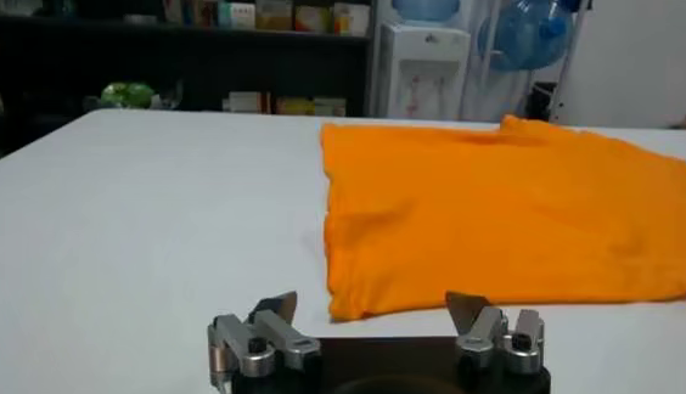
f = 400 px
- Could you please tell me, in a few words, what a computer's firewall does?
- Filters network traffic
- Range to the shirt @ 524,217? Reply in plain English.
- The shirt @ 524,217 lies at roughly 16.6 in from the camera.
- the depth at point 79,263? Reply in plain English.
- Relative to the camera, point 79,263 sits at a depth of 13.3 in.
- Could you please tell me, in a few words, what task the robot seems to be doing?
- Handling or folding cloth
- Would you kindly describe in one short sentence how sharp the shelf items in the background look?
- The items on the shelves look somewhat blurry.
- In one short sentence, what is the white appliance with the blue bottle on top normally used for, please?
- It is normally used for dispensing drinking water.
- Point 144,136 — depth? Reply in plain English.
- Point 144,136 has a depth from the camera of 24.0 in.
